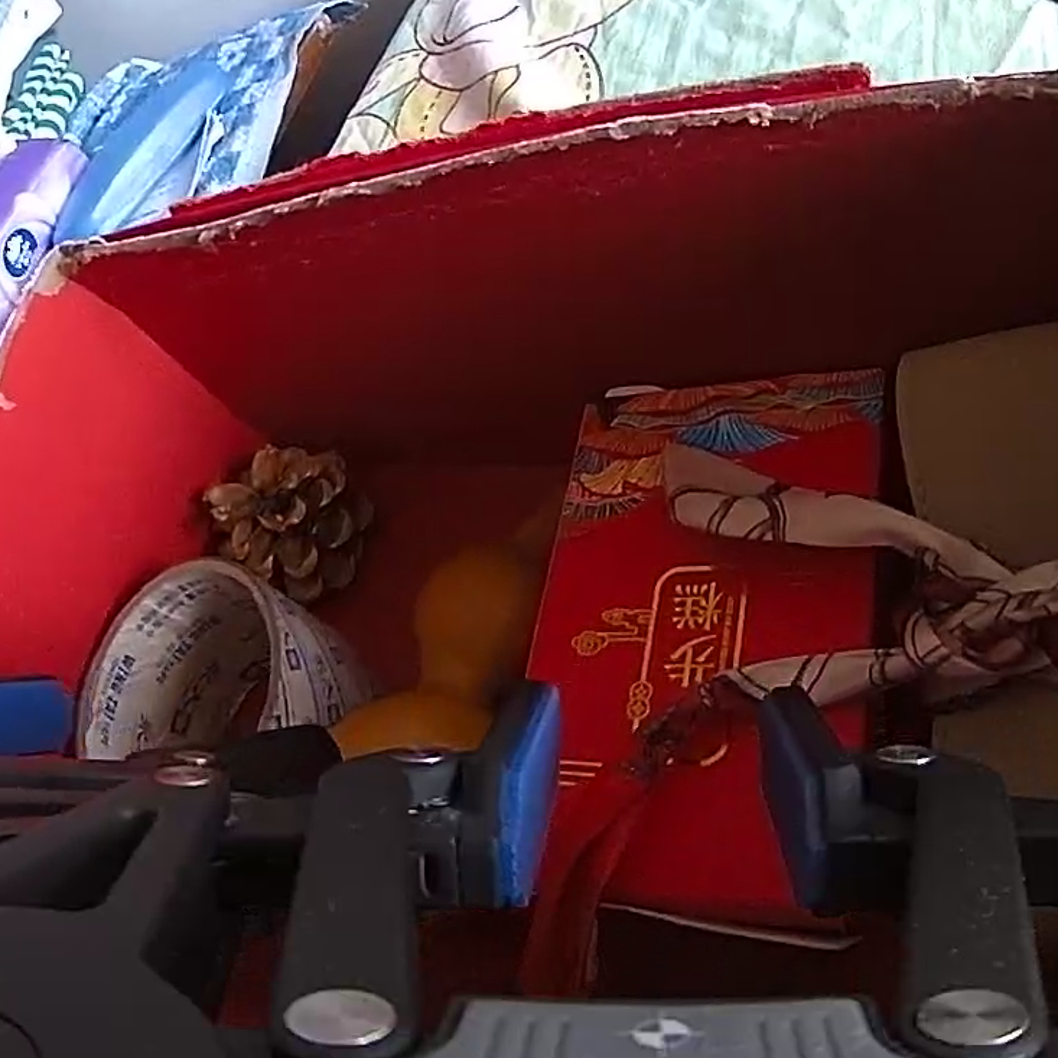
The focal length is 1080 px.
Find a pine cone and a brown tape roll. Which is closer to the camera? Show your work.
Pine cone: at (286, 516), depth ≈ 29.3 cm
Brown tape roll: at (311, 669), depth ≈ 24.4 cm
Compare the depths: 24.4 < 29.3
Closer: brown tape roll
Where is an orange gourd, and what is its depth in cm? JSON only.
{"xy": [449, 645], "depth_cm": 24.3}
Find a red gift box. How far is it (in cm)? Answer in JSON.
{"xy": [709, 544], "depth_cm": 22.5}
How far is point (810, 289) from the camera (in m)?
0.219
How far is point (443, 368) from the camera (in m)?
0.274
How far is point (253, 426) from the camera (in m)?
0.324
